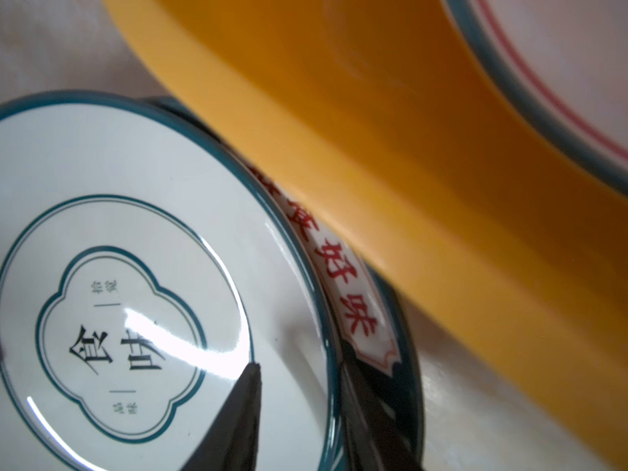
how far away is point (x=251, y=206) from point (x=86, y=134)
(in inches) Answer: Approximately 2.7 inches.
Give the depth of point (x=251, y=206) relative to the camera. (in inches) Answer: Approximately 3.5 inches.
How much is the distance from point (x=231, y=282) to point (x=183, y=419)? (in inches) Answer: Approximately 2.8 inches.
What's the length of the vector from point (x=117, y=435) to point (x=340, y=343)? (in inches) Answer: Approximately 4.9 inches.
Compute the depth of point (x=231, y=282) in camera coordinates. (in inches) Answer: Approximately 4.1 inches.
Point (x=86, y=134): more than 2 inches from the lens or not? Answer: Yes.
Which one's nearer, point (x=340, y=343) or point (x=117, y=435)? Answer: Point (x=340, y=343).
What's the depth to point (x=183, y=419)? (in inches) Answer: Approximately 4.8 inches.
